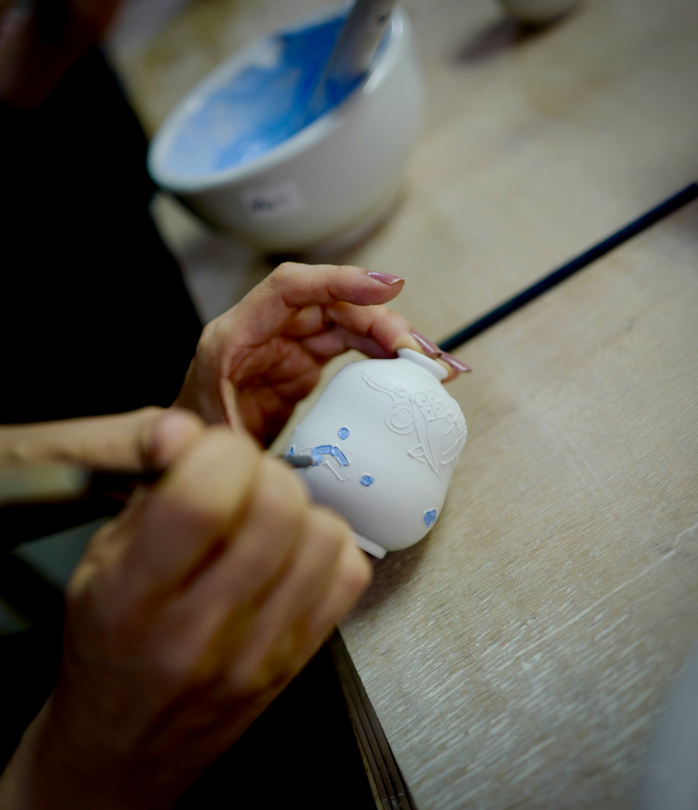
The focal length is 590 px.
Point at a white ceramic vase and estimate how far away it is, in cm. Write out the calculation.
Location: (383, 448)
Edges: (373, 553), (399, 349)
Size in pixels = sqrt((399 - 373)^2 + (553 - 349)^2) = 206 px
Physical size ≈ 7.6 cm
Depth = focal length * physical size / size in pixels = 590 * 7.6 / 206 = 21.8 cm
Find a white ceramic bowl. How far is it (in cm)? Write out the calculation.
Location: (308, 160)
Edges: (189, 206), (420, 106)
Size in pixels = sqrt((420 - 189)^2 + (206 - 106)^2) = 252 px
Physical size ≈ 13.3 cm
Depth = focal length * physical size / size in pixels = 590 * 13.3 / 252 = 31.1 cm
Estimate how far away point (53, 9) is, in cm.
16.4
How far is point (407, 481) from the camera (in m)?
0.216
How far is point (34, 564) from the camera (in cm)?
22.3
